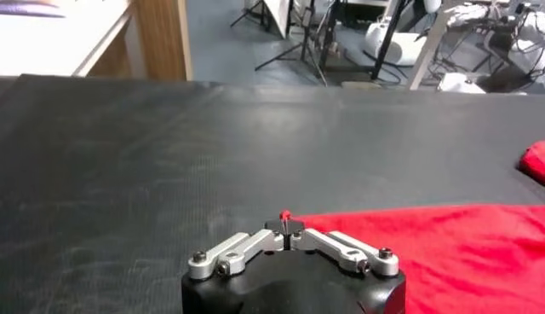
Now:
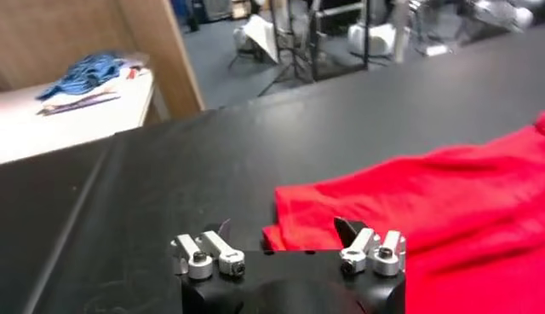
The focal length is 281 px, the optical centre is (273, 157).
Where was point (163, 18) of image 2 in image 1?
out of view
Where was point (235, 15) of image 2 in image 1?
out of view
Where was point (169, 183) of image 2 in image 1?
[68, 221]
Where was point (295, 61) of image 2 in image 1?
[305, 41]
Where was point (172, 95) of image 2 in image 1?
[153, 37]
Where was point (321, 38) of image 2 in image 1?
[336, 26]
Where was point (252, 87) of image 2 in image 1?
[251, 56]
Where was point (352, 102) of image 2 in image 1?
[419, 140]
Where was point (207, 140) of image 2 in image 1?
[174, 138]
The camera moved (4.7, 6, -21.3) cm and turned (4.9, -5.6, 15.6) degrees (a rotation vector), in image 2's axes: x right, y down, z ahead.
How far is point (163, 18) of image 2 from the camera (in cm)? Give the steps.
Same point in image 1: out of view, so can't triangulate
Estimated depth ≈ 85.7 cm
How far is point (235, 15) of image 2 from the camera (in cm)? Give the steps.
Same point in image 1: out of view, so can't triangulate
Estimated depth ≈ 546.3 cm
